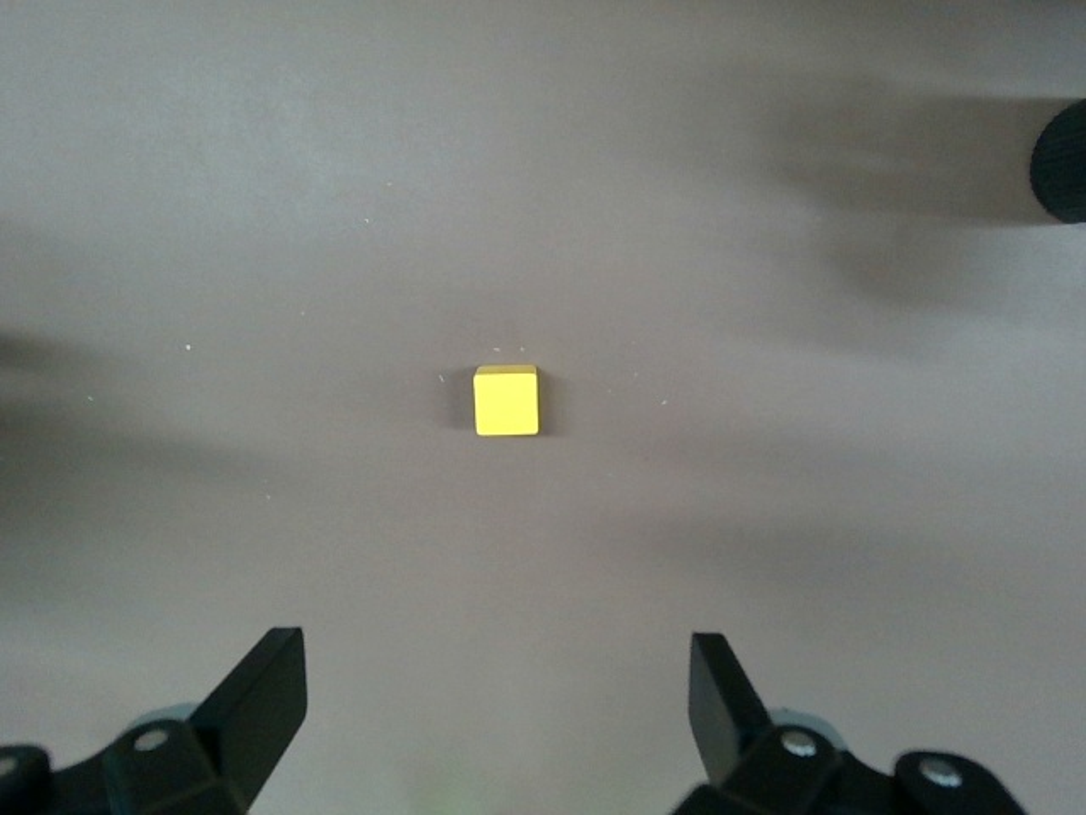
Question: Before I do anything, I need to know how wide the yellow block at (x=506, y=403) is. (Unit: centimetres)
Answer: about 5.2cm

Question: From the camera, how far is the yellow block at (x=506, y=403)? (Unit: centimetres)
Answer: about 51.8cm

